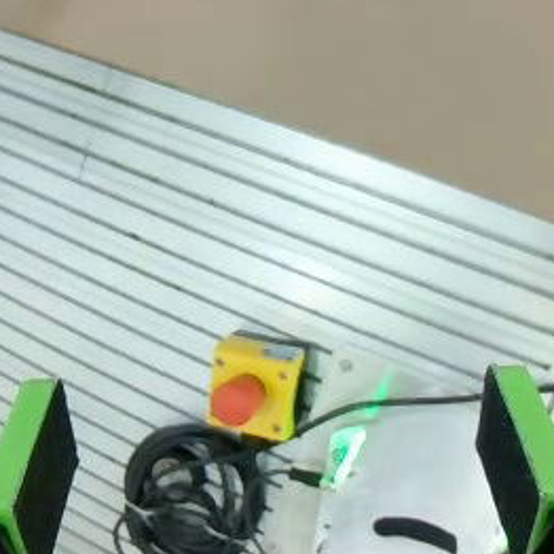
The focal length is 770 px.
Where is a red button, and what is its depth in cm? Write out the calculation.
Position in the image: (237, 398)
Edges: (218, 419), (258, 378)
Size in pixels = √((258 − 218)² + (419 − 378)²) = 57 px
Real size ≈ 4.8 cm
Depth = focal length × real size / size in pixels = 770 × 4.8 / 57 = 64.8 cm
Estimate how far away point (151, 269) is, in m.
0.73
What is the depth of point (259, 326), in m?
0.70
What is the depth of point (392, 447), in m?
0.59
